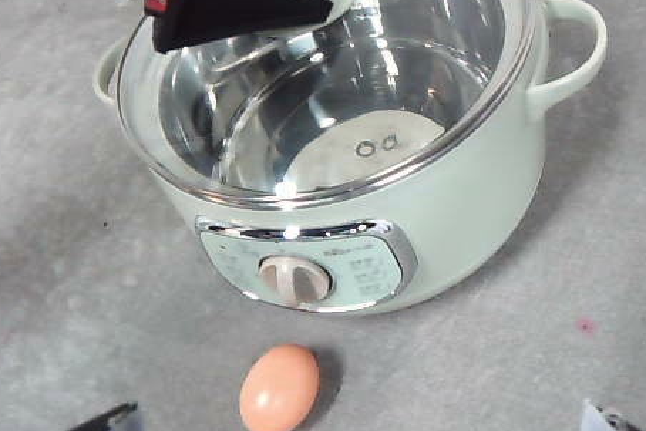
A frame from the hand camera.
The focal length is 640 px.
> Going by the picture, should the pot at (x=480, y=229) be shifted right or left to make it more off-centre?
right
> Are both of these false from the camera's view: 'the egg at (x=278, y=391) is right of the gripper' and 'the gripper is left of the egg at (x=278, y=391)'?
yes
